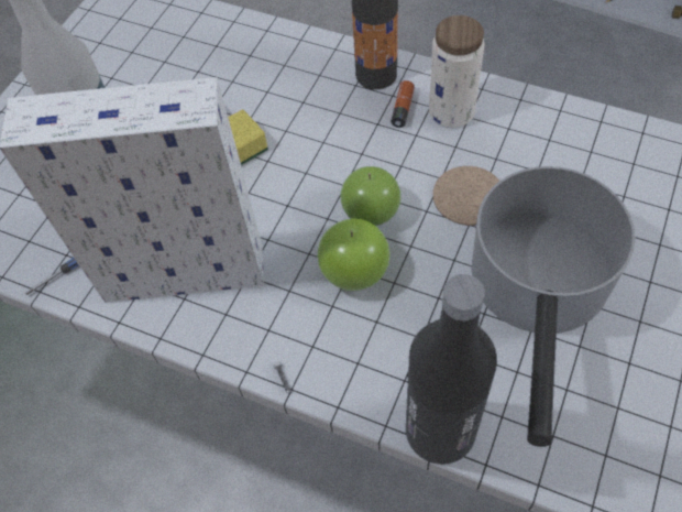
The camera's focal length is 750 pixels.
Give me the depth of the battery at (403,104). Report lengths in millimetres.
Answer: 1024 millimeters or so.
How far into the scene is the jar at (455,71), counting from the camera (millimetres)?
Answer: Roughly 930 millimeters.
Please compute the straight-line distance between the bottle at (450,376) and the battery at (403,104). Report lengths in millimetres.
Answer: I'd say 513 millimeters.
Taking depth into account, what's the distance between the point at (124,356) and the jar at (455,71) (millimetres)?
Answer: ~1032 millimeters
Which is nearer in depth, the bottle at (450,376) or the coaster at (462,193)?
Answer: The bottle sits closer.
